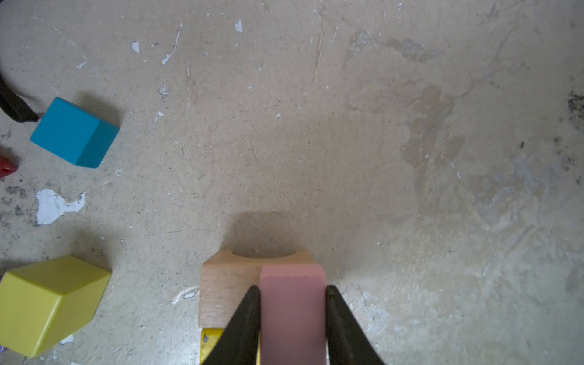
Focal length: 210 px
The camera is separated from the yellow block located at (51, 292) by 99 millimetres.
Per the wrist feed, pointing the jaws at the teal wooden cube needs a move up.
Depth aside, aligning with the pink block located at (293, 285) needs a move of 2 millimetres right and 9 millimetres up.
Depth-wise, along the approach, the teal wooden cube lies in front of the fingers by 58 millimetres.
